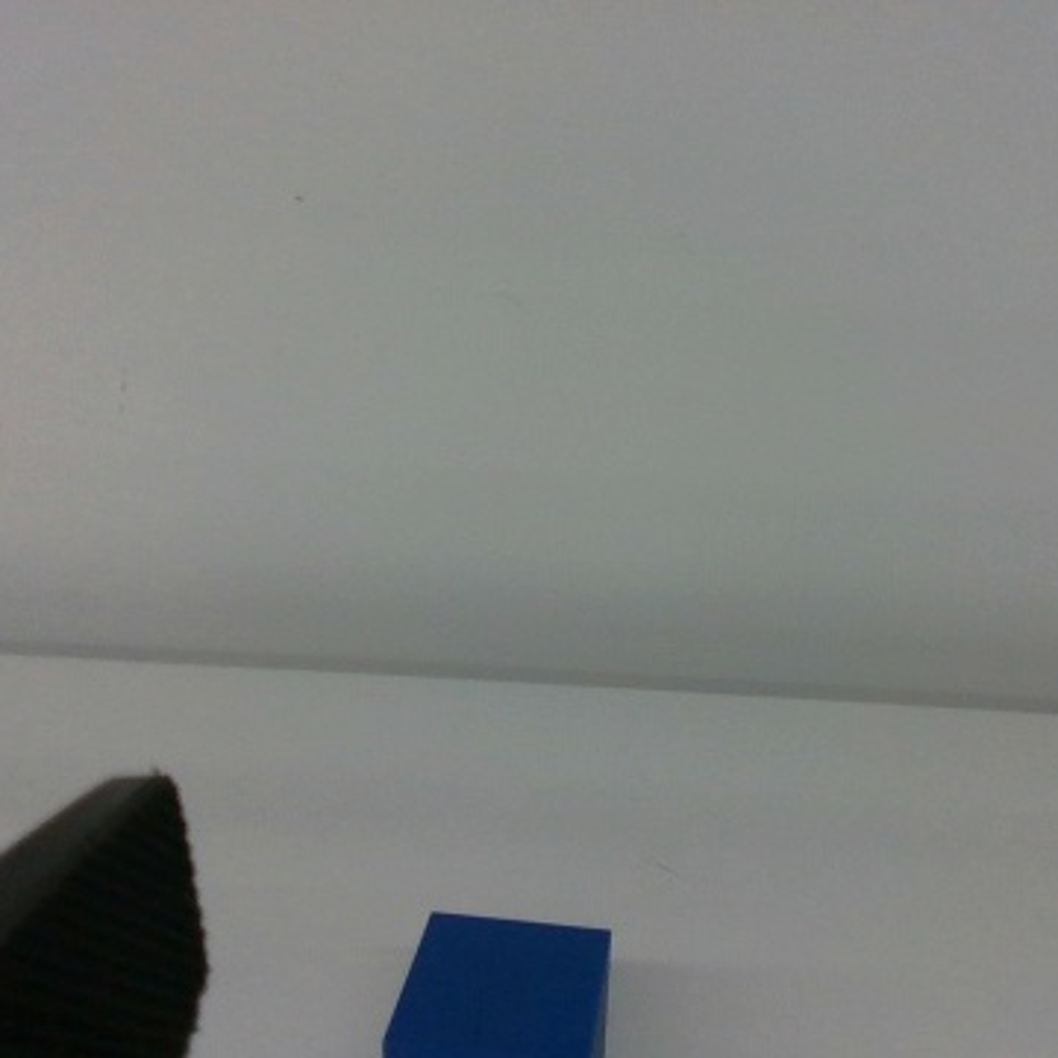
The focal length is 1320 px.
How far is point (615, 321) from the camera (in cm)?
59.6
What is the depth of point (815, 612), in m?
0.650
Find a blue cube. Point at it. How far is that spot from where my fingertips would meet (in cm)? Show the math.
Where the fingertips would meet: pixel (691, 894), depth ≈ 11.9 cm
Blue cube: pixel (506, 980), depth ≈ 38.0 cm
Ahead = object depth - fingertip depth = 38.0 - 11.9 = 26.1 cm
Right of the fingertips ≈ -3.7 cm
Down from the fingertips ≈ 9.5 cm
Straight-line distance = √(ahead² + right² + down²) = √(26.1² + (-3.7)² + 9.5²) = 28.0 cm
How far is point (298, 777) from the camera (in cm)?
52.5
